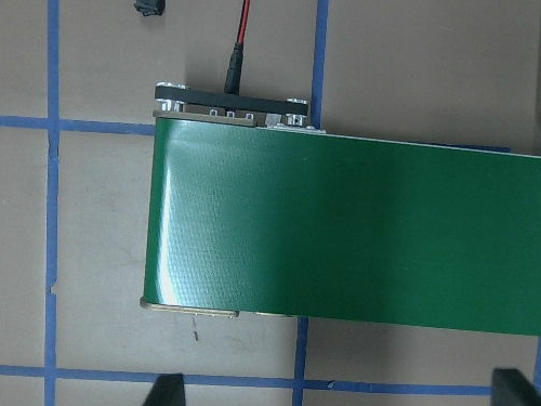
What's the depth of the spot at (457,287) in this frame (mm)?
~404mm
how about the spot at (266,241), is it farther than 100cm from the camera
Nope
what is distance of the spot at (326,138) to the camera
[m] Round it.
~0.39m
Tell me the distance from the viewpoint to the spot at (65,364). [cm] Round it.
~49cm
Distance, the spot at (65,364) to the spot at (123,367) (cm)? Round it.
~6cm
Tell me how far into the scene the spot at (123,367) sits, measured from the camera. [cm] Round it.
~49cm
